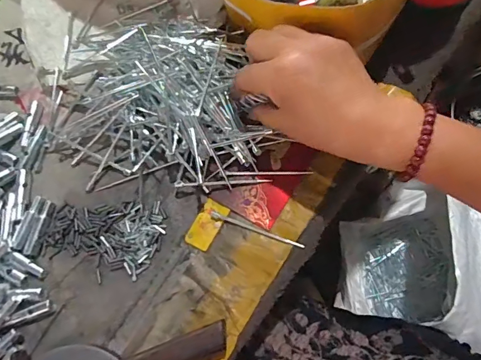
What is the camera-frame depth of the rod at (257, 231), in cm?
34.6
